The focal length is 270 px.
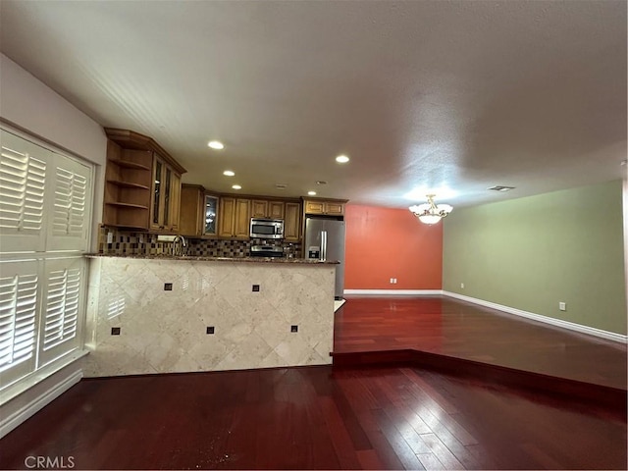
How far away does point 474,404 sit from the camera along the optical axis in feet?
7.41

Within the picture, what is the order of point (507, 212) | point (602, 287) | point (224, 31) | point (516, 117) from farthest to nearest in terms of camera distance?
point (507, 212)
point (602, 287)
point (516, 117)
point (224, 31)

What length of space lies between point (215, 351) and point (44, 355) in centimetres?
128

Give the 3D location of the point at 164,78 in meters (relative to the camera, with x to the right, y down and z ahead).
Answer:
(-0.96, -1.01, 1.75)

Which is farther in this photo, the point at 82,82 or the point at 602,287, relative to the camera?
the point at 602,287

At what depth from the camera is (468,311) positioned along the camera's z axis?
5176mm

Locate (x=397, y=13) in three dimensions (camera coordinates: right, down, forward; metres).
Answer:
(0.37, -0.99, 1.22)

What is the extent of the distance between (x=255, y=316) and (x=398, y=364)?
169 cm

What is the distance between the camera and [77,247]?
241cm

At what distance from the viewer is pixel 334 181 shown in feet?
14.1

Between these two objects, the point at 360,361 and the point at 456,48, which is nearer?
the point at 456,48

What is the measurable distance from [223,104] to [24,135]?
4.37 feet

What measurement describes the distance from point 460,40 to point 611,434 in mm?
2847

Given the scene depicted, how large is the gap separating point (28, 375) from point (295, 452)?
1.99 m

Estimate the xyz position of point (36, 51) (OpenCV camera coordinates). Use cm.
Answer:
(-158, -105, 156)

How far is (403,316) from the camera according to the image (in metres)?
4.64

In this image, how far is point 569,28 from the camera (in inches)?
50.1

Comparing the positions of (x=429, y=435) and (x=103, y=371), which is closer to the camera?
(x=429, y=435)

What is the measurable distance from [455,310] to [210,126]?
5.17 metres

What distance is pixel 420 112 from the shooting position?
81.7 inches

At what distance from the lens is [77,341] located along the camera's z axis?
2471mm

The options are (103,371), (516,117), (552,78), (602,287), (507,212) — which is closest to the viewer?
(552,78)

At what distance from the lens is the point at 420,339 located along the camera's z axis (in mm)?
3455
